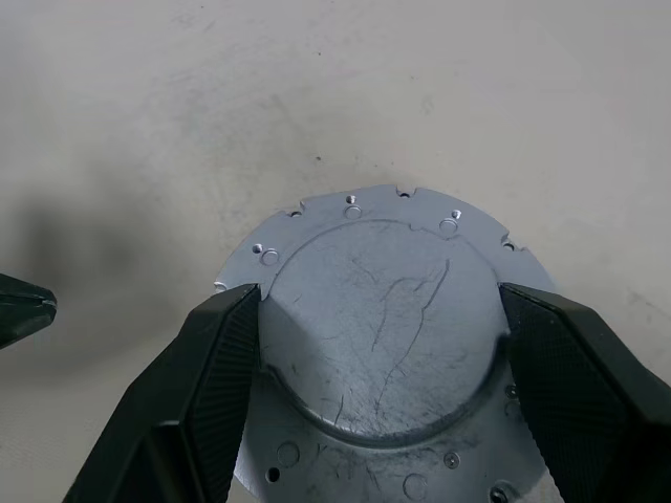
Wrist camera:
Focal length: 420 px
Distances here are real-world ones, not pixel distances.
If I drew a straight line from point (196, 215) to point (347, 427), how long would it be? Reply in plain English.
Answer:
The distance of point (196, 215) from point (347, 427) is about 11.2 centimeters.
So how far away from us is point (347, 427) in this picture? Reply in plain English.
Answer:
As far as I can tell, point (347, 427) is 8.2 centimeters from the camera.
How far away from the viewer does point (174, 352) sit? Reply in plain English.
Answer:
Point (174, 352) appears at a camera distance of 6.7 centimeters.
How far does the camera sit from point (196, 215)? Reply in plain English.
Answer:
As far as I can tell, point (196, 215) is 16.5 centimeters from the camera.
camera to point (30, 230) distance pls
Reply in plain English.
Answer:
The range from the camera to point (30, 230) is 16.4 centimeters.
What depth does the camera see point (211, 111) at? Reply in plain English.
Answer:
From the lens, point (211, 111) is about 19.5 centimeters away.
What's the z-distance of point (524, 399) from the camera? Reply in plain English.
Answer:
The camera sees point (524, 399) at a depth of 8.2 centimeters.
